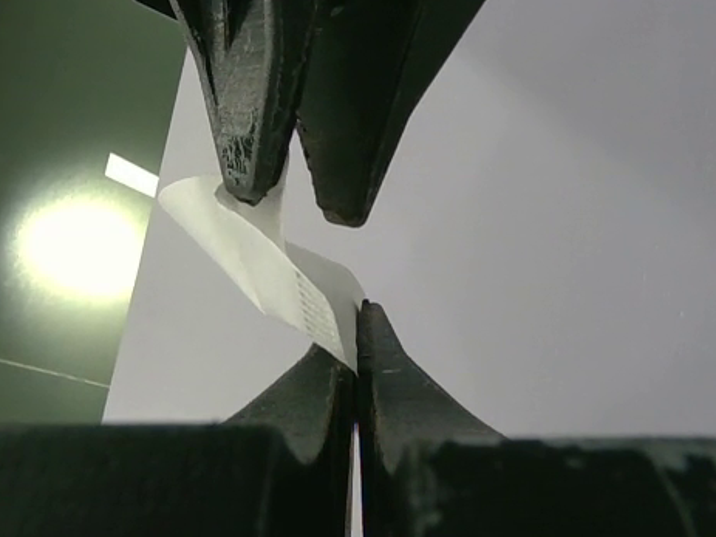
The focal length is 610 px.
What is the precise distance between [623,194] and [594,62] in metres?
0.17

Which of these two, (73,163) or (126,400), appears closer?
(126,400)

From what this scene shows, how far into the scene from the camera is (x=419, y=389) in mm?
95

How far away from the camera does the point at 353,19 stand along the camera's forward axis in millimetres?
132

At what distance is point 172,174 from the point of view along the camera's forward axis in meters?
0.94

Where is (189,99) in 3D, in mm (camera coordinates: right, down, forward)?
(-267, -268, 951)

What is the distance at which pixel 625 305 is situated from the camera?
26.29 inches

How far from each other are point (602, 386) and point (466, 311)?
0.17m

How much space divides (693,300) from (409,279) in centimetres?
32.1

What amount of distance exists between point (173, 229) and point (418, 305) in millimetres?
399

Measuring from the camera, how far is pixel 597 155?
706 mm

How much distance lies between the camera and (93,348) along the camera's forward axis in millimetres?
1509

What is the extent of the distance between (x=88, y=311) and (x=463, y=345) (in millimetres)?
1135

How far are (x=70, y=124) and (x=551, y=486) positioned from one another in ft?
6.05

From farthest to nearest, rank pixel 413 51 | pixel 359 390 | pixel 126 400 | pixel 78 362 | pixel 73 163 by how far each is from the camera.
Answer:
pixel 73 163 → pixel 78 362 → pixel 126 400 → pixel 413 51 → pixel 359 390

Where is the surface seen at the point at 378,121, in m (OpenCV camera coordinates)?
(0.004, -0.032, 0.130)

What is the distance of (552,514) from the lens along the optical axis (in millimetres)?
31

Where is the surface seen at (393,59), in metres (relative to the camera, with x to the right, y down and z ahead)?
(0.008, -0.045, 0.129)

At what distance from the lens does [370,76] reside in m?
0.13

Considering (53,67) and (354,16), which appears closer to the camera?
(354,16)

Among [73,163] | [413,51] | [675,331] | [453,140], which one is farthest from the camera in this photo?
[73,163]

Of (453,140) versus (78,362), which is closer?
(453,140)

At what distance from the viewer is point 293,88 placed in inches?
4.50
